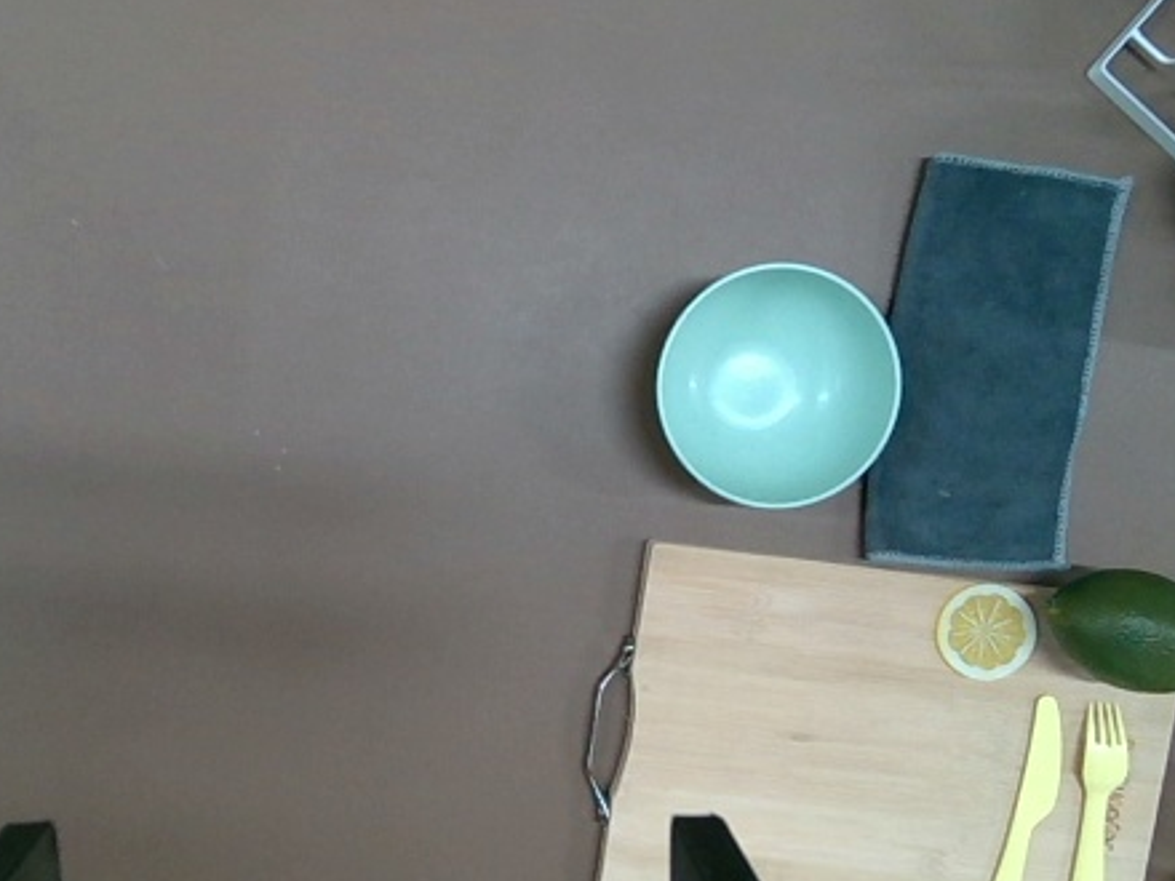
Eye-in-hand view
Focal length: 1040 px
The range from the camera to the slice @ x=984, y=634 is 61.2 cm.
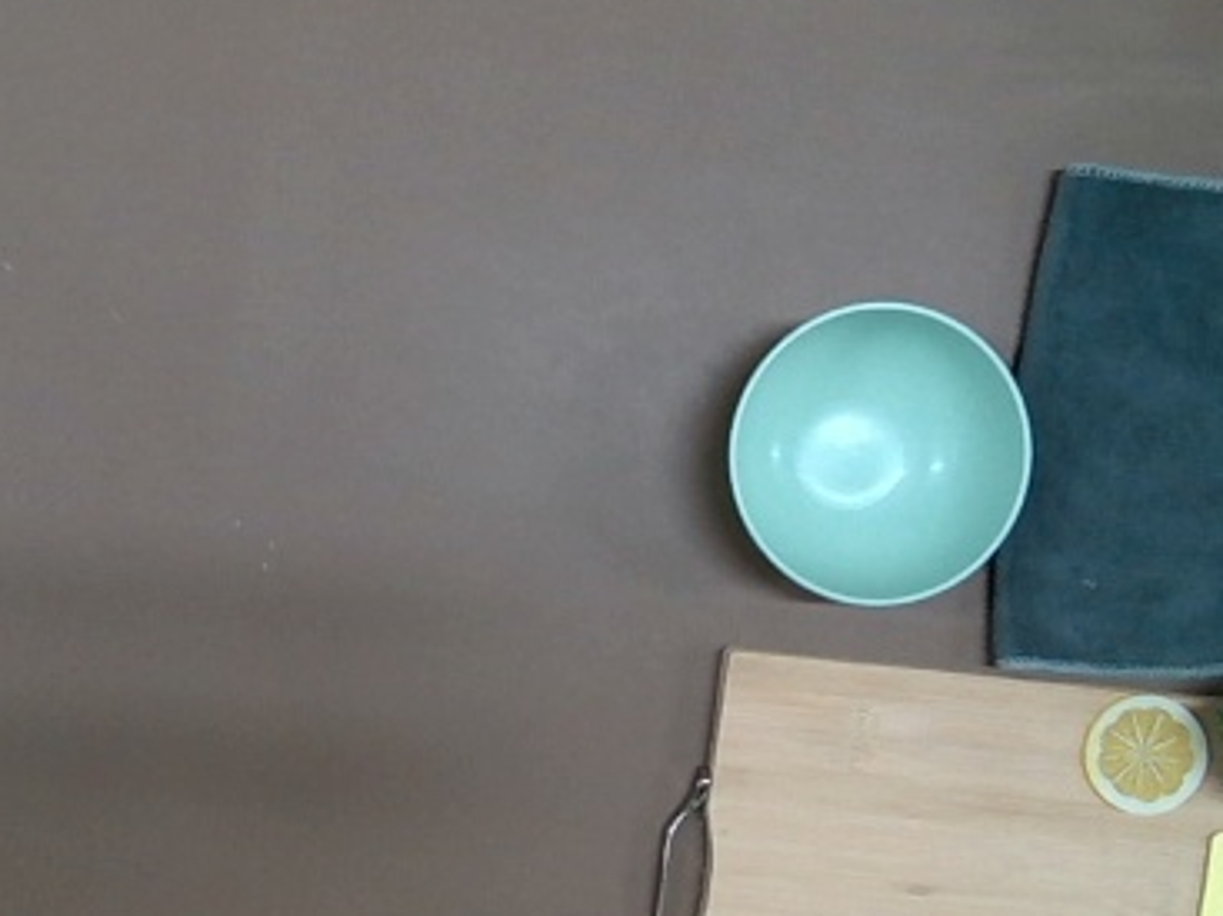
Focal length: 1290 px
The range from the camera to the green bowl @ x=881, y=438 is 60.6 cm.
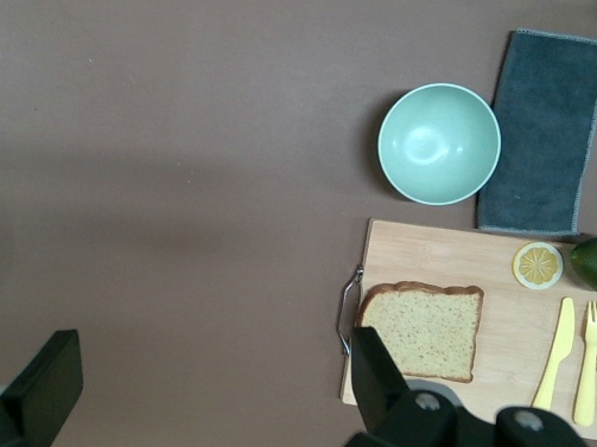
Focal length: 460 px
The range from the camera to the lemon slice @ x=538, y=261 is 54.9 cm.
